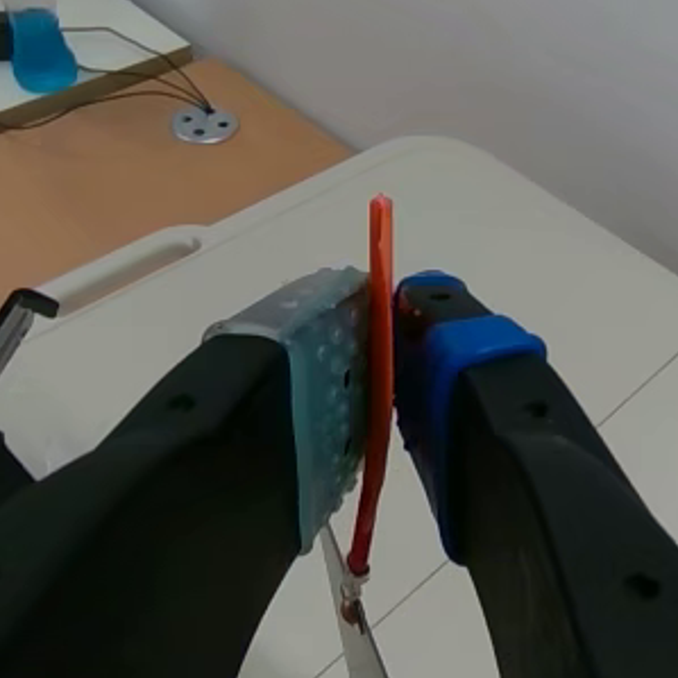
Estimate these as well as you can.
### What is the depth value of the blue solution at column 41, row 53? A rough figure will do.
About 39 inches.

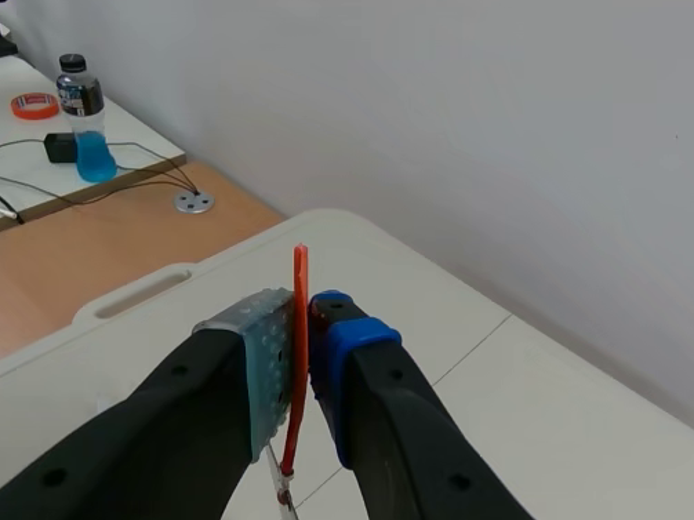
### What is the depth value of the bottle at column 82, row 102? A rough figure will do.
About 35 inches.

